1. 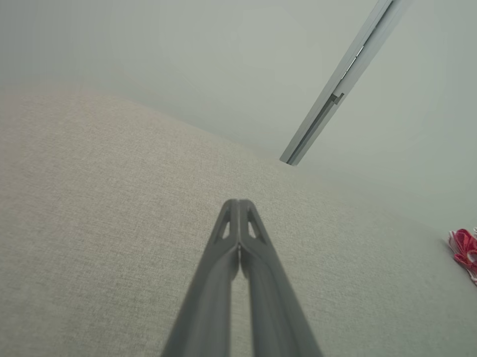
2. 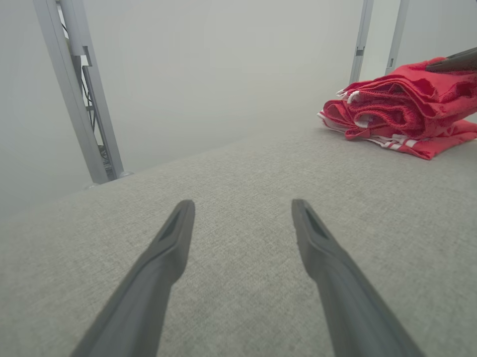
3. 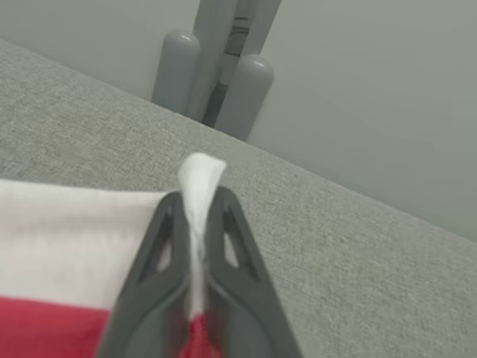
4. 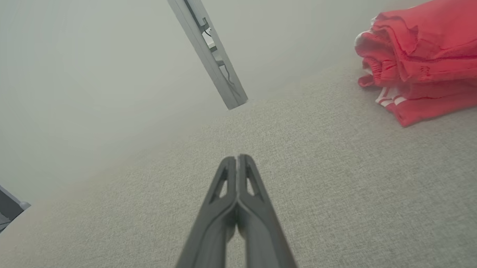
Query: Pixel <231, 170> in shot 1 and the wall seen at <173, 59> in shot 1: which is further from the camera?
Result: wall seen at <173, 59> in shot 1
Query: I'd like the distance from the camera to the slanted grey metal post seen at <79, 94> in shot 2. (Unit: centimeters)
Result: 45.9
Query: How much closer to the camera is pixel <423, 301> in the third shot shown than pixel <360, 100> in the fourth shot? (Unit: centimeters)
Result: 7.5
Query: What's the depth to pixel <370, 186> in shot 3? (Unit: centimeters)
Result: 53.9
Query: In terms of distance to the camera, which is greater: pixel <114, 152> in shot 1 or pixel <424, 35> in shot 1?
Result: pixel <424, 35> in shot 1
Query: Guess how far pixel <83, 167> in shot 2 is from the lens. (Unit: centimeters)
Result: 50.3
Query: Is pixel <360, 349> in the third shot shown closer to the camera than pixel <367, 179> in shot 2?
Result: Yes
